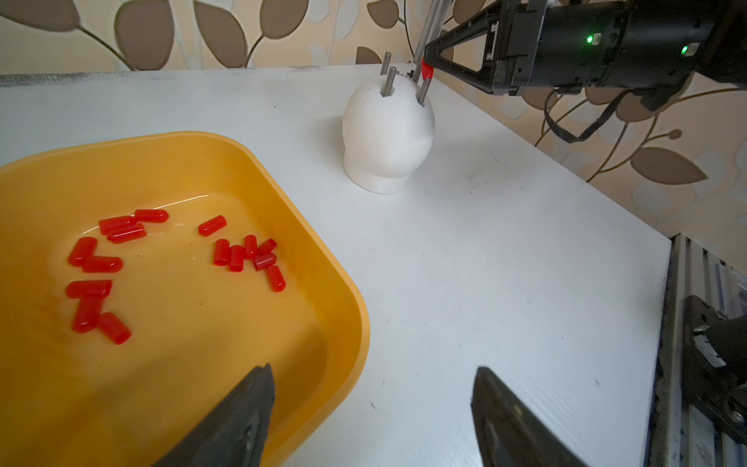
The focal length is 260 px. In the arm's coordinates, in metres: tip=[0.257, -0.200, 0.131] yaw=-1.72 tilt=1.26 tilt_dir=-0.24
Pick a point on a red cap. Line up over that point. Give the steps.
Red cap: pixel (426, 69)
Going straight down, the gripper lands at: (327, 438)
Gap right in the picture ≈ 0.055 m
Gap up in the picture ≈ 0.295 m
Picture right, in the arm's axes = (cos(yaw), sin(yaw)) = (cos(-1.72), sin(-1.72)) = (-0.149, -0.989)
Picture up, in the arm's axes = (-sin(yaw), cos(yaw)) = (0.989, -0.149)
Move = gap right × picture right + gap up × picture up = 0.055 × (-0.149, -0.989) + 0.295 × (0.989, -0.149) = (0.284, -0.098) m
New position = tip + move = (0.257, -0.200) + (0.284, -0.098) = (0.541, -0.298) m
Distance to move = √(0.284² + (-0.098)²) = 0.300 m
Already lined up (within 0.02 m)? 0.300 ≥ 0.02, so no
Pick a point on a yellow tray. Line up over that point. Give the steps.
Yellow tray: pixel (99, 402)
Going straight down, the gripper lands at: (327, 438)
Gap right in the picture ≈ -0.141 m
Gap up in the picture ≈ 0.011 m
Picture right, in the arm's axes = (cos(yaw), sin(yaw)) = (cos(-1.72), sin(-1.72)) = (-0.149, -0.989)
Picture up, in the arm's axes = (-sin(yaw), cos(yaw)) = (0.989, -0.149)
Move = gap right × picture right + gap up × picture up = -0.141 × (-0.149, -0.989) + 0.011 × (0.989, -0.149) = (0.032, 0.138) m
New position = tip + move = (0.257, -0.200) + (0.032, 0.138) = (0.289, -0.062) m
Distance to move = √(0.032² + 0.138²) = 0.142 m
Already lined up (within 0.02 m)? 0.142 ≥ 0.02, so no
